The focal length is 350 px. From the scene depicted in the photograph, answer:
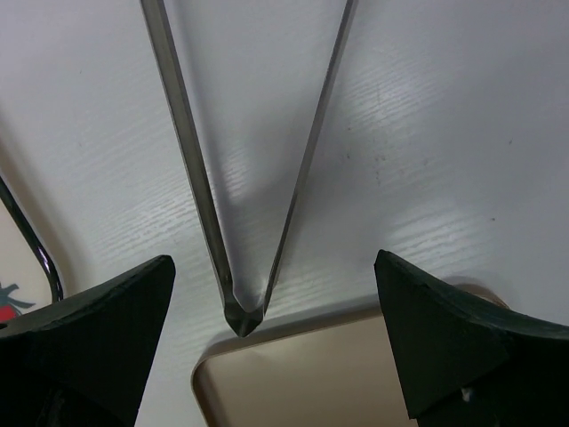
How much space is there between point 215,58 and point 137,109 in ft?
0.164

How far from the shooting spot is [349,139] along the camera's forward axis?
0.581 ft

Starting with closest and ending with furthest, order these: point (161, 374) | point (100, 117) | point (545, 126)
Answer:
point (545, 126) → point (100, 117) → point (161, 374)

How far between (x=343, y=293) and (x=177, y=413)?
0.138 meters

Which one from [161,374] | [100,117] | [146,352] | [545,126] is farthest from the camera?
[161,374]

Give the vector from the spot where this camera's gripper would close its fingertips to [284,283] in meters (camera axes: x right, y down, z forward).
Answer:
(0.005, 0.019, 0.050)

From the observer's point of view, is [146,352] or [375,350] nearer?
[146,352]

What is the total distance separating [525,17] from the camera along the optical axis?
157 millimetres

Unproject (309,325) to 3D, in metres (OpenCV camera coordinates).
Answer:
(0.014, 0.063, 0.203)

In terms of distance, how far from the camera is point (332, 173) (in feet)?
0.597

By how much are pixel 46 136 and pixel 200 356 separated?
155 mm

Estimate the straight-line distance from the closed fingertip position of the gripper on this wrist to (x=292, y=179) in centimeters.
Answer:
5.3

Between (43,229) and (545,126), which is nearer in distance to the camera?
(545,126)

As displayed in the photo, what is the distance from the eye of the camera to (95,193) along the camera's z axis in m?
0.198

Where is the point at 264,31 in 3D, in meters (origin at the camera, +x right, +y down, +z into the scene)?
(-0.011, -0.090, 0.170)

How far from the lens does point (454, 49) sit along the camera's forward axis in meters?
0.163

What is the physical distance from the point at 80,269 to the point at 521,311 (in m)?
0.253

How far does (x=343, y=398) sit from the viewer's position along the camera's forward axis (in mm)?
211

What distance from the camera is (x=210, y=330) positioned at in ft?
0.691

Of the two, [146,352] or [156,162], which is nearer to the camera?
[146,352]

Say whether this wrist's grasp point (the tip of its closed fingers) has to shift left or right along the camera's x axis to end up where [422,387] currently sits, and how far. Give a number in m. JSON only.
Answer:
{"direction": "right", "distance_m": 0.045}

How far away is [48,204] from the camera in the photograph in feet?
0.660

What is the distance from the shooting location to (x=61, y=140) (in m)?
0.192

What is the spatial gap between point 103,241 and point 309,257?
0.120m

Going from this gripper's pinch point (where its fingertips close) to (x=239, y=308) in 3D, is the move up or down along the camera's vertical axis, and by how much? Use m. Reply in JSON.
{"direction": "down", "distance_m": 0.034}

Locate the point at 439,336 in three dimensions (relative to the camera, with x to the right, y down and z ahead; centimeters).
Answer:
(3.9, 3.1, 8.9)

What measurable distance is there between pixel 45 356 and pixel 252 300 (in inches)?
5.38
